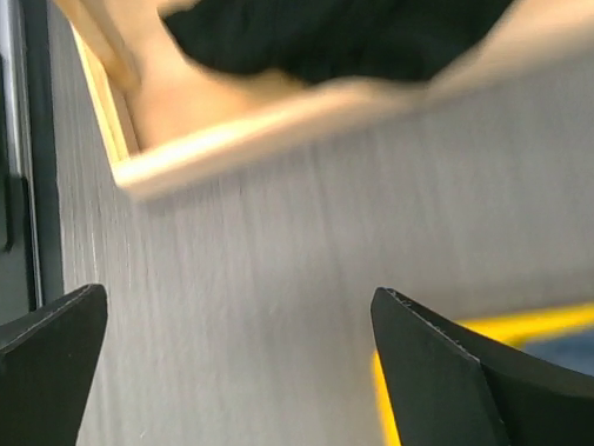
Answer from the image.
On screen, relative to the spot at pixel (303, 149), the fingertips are lower.
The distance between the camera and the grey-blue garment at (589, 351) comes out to 27.2 centimeters.
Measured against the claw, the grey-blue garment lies right.
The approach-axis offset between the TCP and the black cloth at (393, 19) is 22.4 centimeters.
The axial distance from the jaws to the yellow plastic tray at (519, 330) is 6.4 centimeters.
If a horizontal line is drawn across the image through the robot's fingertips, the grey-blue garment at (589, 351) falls below it.
